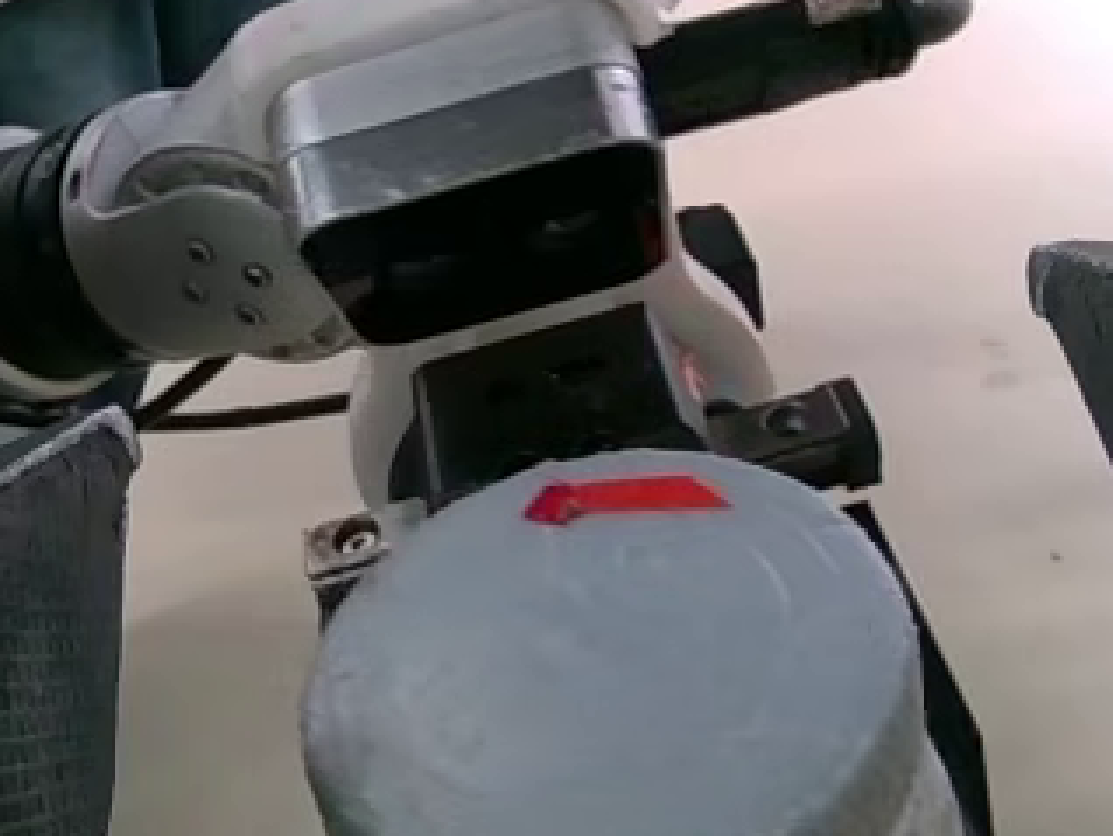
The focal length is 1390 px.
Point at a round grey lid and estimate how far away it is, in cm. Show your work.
Location: (610, 739)
Endpoints: (305, 751), (917, 683)
Size in the image = sqrt((917 - 305)^2 + (751 - 683)^2) = 616 px
Real size: about 4.1 cm
Distance from the camera = focal length * real size / size in the image = 1390 * 4.1 / 616 = 9.3 cm
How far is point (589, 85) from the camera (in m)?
0.155
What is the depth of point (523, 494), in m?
0.105
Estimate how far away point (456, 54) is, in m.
0.165
